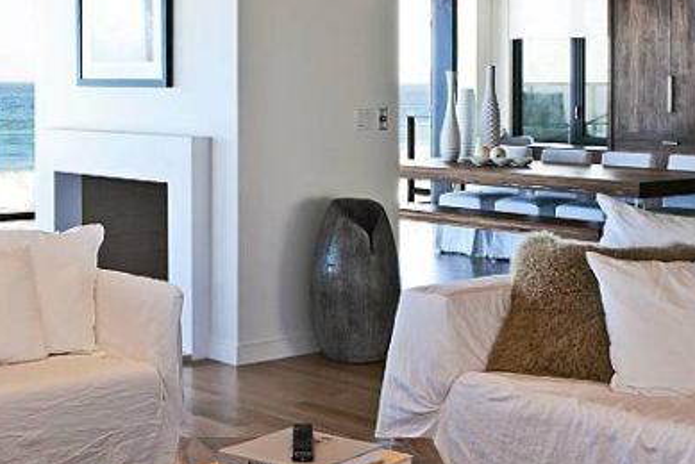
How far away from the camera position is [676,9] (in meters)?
11.3

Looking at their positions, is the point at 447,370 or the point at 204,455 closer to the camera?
the point at 204,455

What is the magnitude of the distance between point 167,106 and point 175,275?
0.84 m

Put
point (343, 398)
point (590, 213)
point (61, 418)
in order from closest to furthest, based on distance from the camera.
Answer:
point (61, 418), point (343, 398), point (590, 213)

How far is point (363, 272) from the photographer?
6.33 meters

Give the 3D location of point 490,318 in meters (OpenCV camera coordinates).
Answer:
(0.46, 0.28, 4.46)

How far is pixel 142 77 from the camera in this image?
6790 mm

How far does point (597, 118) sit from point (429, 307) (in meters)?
8.37

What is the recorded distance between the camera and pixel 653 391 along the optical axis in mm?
4083

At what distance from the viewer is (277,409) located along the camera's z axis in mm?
5455

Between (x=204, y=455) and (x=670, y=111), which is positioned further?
(x=670, y=111)

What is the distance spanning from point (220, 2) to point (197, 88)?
1.46ft

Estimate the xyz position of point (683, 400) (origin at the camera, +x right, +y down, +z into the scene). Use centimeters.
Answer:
(96, 48, 401)

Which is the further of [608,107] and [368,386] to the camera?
[608,107]

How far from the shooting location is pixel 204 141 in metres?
6.39

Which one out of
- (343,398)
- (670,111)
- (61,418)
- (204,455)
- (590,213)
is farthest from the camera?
(670,111)

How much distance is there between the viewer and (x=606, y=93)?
12.3 metres

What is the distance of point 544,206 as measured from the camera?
8.96 m

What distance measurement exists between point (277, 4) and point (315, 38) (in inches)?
10.7

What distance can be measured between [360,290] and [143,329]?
1.89 m

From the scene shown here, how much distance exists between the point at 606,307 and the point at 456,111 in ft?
17.5

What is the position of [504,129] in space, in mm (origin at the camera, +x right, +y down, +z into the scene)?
(1492, -978, 13169)

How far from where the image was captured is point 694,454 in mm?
3702
